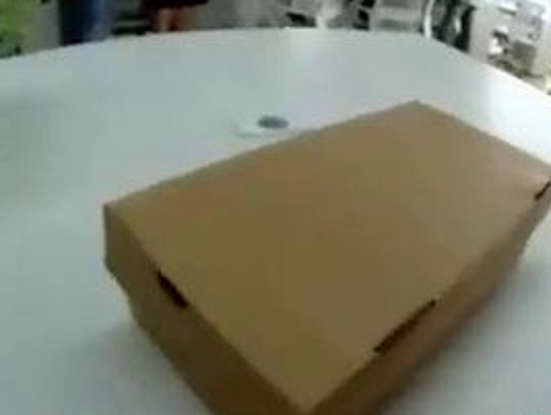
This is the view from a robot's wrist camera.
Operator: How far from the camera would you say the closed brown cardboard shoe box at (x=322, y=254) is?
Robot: 19.9 cm
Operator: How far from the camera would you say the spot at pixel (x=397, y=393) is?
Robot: 23.4 cm
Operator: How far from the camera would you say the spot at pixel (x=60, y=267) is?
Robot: 31.1 cm
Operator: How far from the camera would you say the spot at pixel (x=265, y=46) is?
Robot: 87.3 cm
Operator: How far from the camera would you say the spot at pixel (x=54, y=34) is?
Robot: 259.1 cm
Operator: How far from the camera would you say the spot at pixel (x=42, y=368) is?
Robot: 23.5 cm
